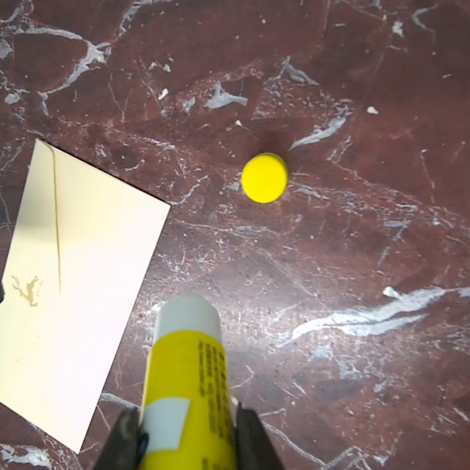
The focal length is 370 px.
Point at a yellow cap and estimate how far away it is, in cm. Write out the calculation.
Pixel: (265, 175)
Edge pixels: (241, 178), (287, 178)
Span in the image = 287 - 241 = 46 px
Actual span ≈ 2.4 cm
Distance = focal length · actual span / span in the image = 370 · 2.4 / 46 = 19.3 cm
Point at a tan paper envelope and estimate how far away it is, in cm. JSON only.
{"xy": [87, 223], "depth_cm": 26.9}
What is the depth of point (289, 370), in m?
0.241
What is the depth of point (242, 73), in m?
0.218
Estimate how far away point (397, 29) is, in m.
0.189
